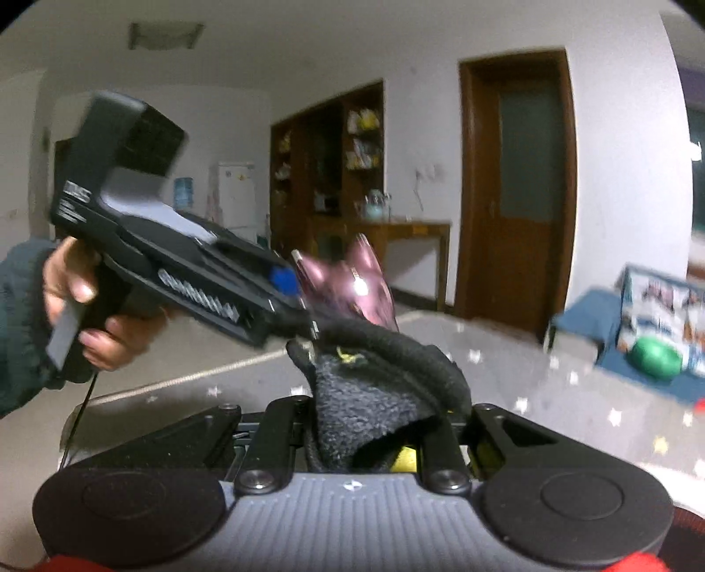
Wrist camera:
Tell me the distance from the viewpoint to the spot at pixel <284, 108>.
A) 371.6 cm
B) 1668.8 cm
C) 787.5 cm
A) 371.6 cm

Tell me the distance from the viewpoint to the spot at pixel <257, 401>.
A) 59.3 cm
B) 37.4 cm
B) 37.4 cm

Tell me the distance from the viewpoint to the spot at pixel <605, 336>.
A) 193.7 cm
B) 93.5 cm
B) 93.5 cm

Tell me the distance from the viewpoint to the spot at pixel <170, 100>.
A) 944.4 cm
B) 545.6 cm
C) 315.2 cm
C) 315.2 cm

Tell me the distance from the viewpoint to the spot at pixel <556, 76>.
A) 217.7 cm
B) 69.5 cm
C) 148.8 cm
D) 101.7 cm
C) 148.8 cm

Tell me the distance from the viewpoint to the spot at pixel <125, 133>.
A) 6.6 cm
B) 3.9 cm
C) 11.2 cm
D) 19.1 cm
C) 11.2 cm

